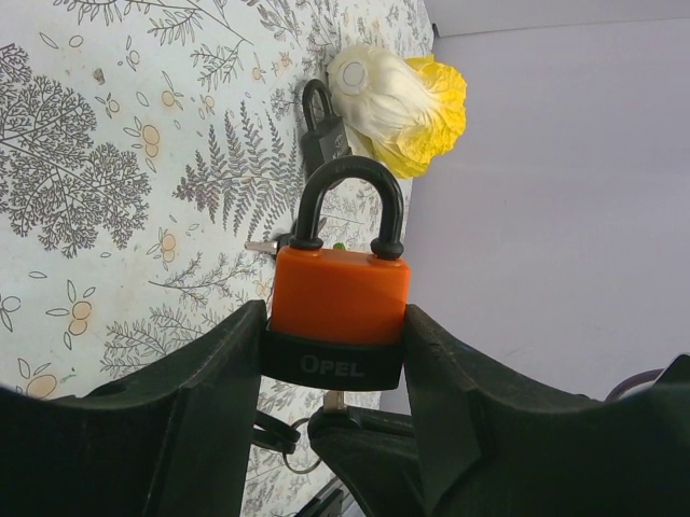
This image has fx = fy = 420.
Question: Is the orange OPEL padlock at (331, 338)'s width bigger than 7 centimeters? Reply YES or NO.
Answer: NO

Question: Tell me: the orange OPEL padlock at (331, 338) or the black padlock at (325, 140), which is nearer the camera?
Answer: The orange OPEL padlock.

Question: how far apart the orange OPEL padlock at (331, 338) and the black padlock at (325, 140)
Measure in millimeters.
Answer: Straight line: 263 millimeters.

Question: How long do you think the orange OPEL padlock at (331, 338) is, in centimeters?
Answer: About 6.9 centimeters, I think.

